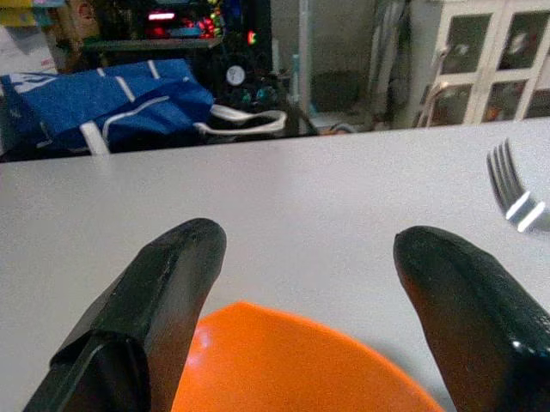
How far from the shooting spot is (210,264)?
98mm

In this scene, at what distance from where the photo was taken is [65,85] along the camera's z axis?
599 millimetres

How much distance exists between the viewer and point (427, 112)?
917 mm

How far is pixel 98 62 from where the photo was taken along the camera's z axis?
3.077 ft

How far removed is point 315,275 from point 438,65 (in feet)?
2.961

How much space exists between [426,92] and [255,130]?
49.7 centimetres

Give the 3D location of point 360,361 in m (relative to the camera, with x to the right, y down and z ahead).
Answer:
(0.049, 0.095, 0.210)

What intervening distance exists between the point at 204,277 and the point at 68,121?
616mm

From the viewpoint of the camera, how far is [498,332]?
0.061 metres

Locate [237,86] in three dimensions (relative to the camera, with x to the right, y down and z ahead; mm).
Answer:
(-106, -306, 898)

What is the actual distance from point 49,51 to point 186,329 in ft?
3.255

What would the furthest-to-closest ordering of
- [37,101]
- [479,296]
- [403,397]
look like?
[37,101], [403,397], [479,296]

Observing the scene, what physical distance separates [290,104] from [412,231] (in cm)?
80.4

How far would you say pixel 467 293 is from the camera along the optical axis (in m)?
0.069

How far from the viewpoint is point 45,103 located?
1.899 feet

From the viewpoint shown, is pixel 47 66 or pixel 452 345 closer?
pixel 452 345

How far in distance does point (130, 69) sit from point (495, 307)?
0.770 metres

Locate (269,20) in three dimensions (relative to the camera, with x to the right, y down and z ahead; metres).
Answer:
(-0.027, -0.540, 1.015)

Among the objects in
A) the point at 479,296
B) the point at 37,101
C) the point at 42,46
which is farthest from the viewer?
the point at 42,46

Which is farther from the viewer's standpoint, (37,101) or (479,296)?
(37,101)

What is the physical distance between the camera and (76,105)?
58.9cm

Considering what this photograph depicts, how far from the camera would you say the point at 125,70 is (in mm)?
693

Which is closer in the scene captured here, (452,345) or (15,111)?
(452,345)
